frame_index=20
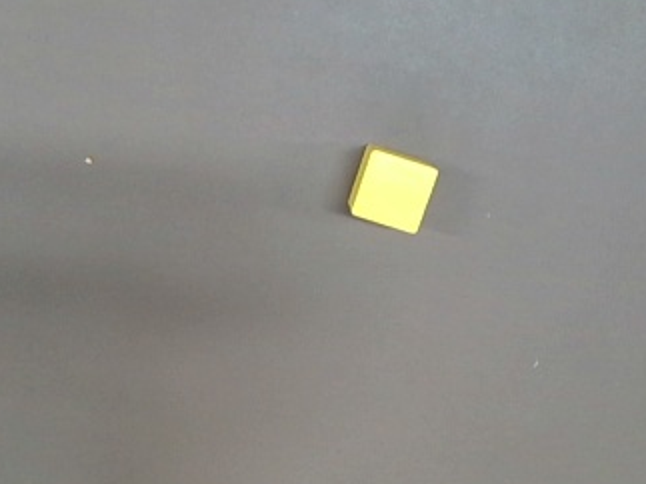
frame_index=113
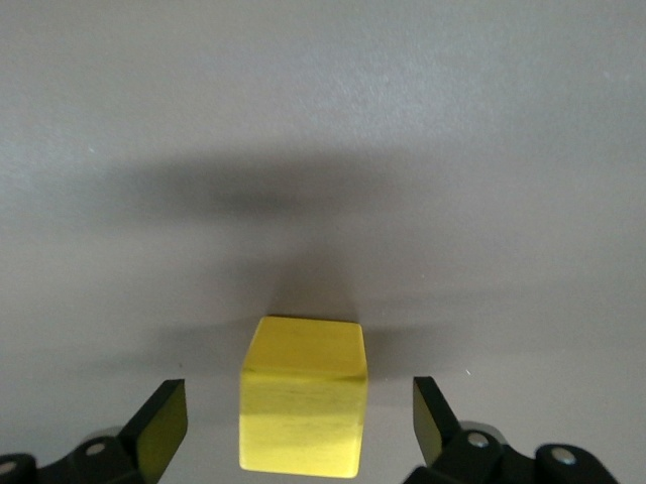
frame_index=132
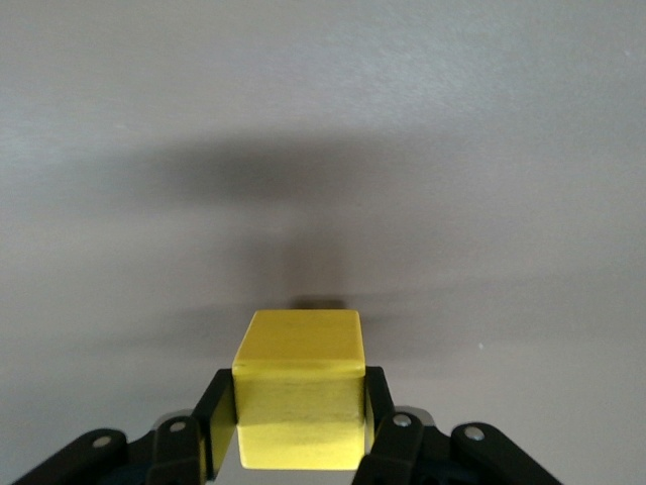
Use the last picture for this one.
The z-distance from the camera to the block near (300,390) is 14.3 cm.
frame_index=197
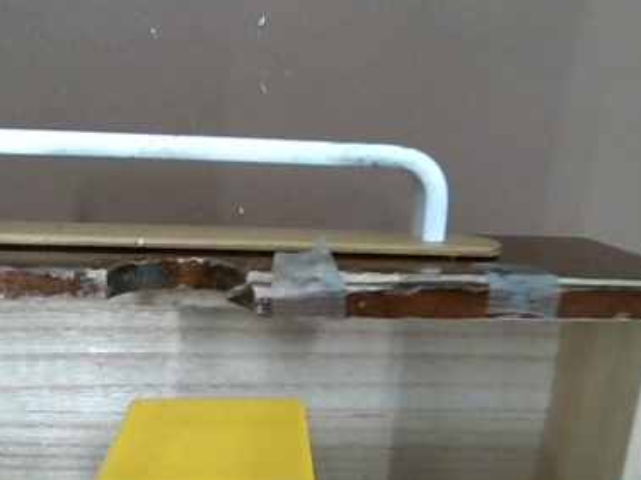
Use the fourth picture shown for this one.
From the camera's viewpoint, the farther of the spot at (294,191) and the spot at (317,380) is the spot at (294,191).
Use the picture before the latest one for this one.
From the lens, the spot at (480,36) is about 16.3 cm away.
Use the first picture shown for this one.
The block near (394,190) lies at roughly 55.2 cm from the camera.
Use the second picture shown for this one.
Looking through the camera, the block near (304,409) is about 15.4 cm away.
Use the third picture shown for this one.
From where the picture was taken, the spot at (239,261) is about 19.7 cm away.
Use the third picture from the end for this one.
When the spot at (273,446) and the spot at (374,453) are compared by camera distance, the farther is the spot at (374,453).
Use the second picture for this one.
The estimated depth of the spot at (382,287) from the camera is 18.9 cm.
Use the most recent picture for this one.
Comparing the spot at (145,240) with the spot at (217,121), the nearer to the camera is the spot at (145,240).
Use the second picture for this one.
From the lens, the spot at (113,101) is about 17.1 cm away.
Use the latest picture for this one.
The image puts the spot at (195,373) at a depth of 24.5 cm.
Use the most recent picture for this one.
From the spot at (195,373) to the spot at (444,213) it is 10.8 cm.
